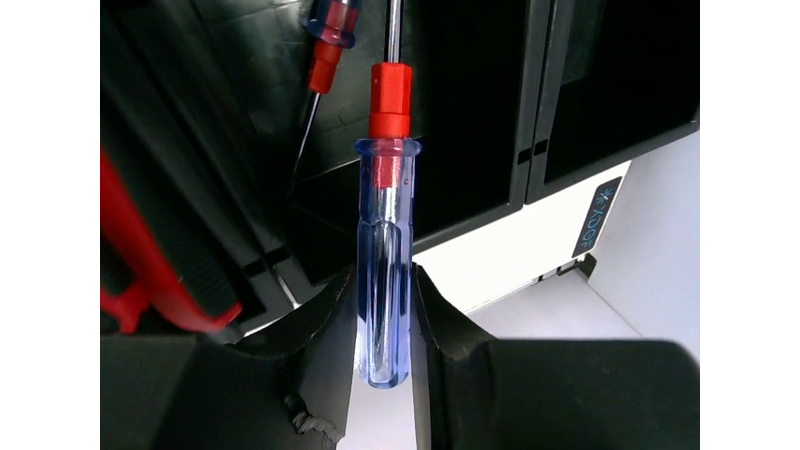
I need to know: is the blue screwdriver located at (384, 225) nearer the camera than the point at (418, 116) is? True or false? true
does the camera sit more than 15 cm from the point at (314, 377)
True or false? false
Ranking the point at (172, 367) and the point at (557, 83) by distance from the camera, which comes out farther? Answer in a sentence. The point at (557, 83) is further.
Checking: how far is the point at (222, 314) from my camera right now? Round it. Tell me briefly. About 13 cm.
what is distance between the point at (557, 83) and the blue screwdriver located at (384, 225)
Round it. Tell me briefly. Roughly 9 cm.
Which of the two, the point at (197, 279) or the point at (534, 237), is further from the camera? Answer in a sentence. The point at (534, 237) is more distant.
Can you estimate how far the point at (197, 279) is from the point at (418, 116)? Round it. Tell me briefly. Close to 15 cm.
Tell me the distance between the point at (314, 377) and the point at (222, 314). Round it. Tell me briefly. About 8 cm, straight-line.
